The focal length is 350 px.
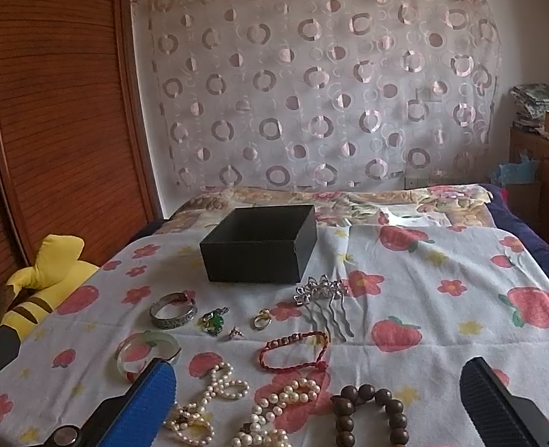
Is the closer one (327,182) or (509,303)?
(509,303)

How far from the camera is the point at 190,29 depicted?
6.680 feet

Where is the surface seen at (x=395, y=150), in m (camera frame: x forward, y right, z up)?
(2.118, 0.760, 0.483)

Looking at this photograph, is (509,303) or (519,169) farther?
(519,169)

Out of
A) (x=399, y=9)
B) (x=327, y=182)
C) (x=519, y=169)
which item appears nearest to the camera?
(x=519, y=169)

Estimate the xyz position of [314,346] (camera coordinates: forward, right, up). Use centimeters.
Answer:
(31.1, 3.6, -11.5)

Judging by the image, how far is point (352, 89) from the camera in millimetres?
2028

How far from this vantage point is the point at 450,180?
6.810 ft

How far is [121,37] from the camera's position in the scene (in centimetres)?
124.0

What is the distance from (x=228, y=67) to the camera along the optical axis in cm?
210.6

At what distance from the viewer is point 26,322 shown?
57.6cm

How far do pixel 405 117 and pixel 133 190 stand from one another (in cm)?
162.8

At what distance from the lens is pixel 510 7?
1.559 meters

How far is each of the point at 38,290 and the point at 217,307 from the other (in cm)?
59.7

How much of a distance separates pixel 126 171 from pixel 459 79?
192.5 cm

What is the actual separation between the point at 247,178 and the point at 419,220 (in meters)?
1.400

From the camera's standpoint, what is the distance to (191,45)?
208.0 cm

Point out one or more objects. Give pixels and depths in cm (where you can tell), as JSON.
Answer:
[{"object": "bed cover", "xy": [439, 389], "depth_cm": 23.3}, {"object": "green pendant", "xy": [212, 322], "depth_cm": 37.0}, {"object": "small ring", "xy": [262, 319]}, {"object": "silver bangle", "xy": [173, 311]}, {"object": "silver hair comb", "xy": [326, 306], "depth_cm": 36.8}, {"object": "red cord bracelet", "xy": [295, 350]}]
